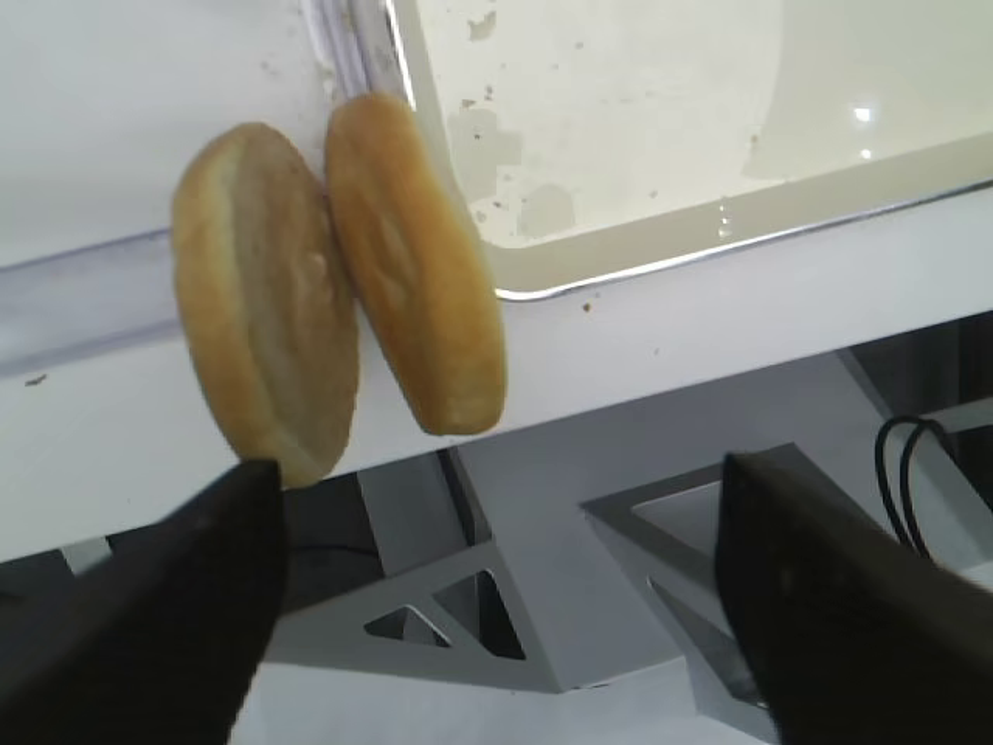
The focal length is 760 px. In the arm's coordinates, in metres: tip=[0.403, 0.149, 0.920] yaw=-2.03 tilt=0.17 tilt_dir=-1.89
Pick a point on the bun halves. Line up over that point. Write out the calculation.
Bun halves: pixel (334, 286)
Where the gripper would land: (460, 382)
Error right in the image ≈ -0.028 m
Error up in the image ≈ 0.007 m
Image right, in the arm's axes = (cos(yaw), sin(yaw)) = (cos(-2.03), sin(-2.03)) = (-0.443, -0.896)
Image up, in the arm's axes = (-sin(yaw), cos(yaw)) = (0.896, -0.443)
Move = error right · image right + error up · image up = -0.028 · (-0.443, -0.896) + 0.007 · (0.896, -0.443) = (0.019, 0.022) m
New position = tip + move = (0.403, 0.149) + (0.019, 0.022) = (0.422, 0.171) m
Distance to move = √(0.019² + 0.022²) = 0.029 m
Lined up to begin with (within 0.02 m)? 0.029 ≥ 0.02, so no
